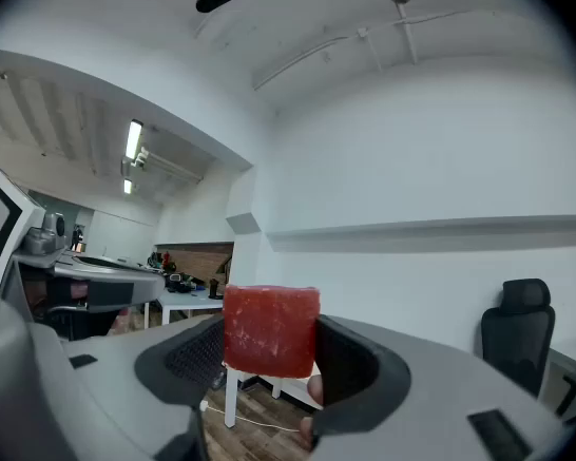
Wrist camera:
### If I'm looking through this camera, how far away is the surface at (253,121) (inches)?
The depth is 60.3 in.

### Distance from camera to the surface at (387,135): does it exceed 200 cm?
No

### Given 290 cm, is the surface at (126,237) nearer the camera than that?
No

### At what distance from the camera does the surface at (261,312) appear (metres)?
0.098 m from the camera.

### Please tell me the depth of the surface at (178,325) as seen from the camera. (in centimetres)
Its depth is about 7.7 cm.

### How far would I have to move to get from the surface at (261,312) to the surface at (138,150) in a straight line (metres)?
Straight line: 3.527 m.

